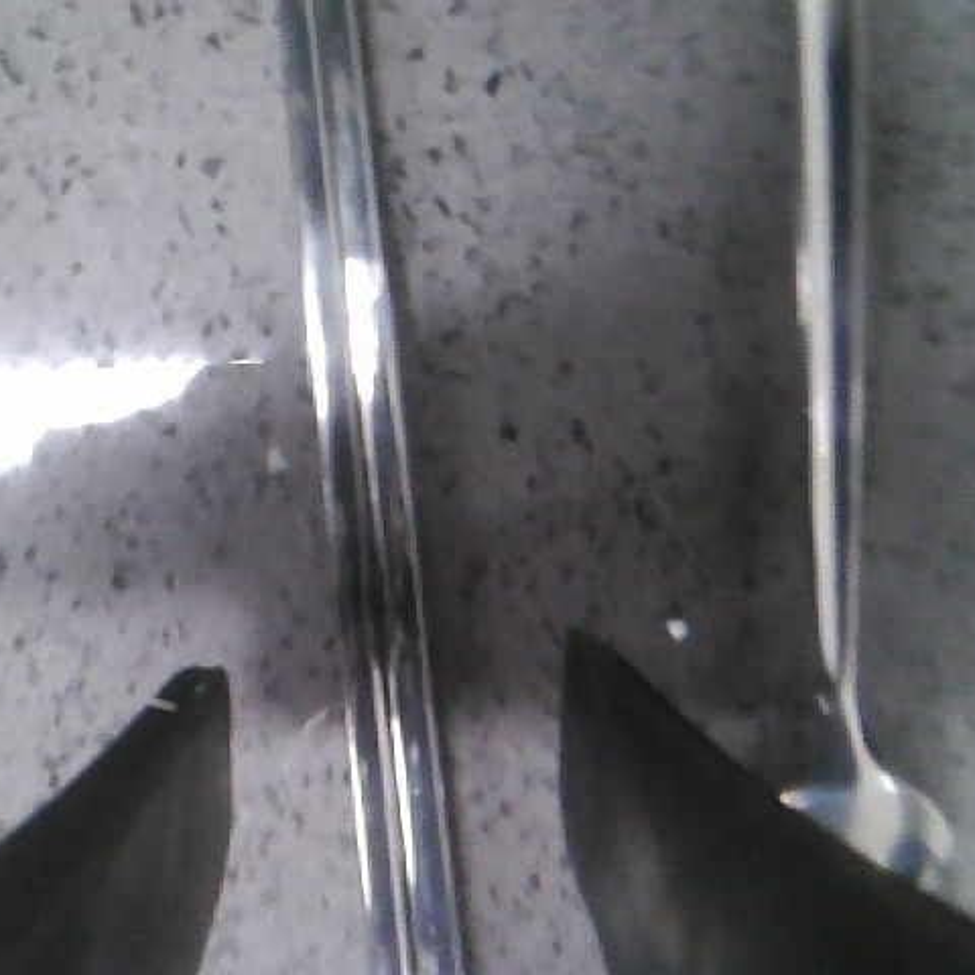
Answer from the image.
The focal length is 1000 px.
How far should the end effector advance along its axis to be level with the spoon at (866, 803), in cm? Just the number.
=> 2.0
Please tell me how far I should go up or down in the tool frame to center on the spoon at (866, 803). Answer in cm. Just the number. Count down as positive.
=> 2.5
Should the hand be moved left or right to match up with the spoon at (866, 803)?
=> right
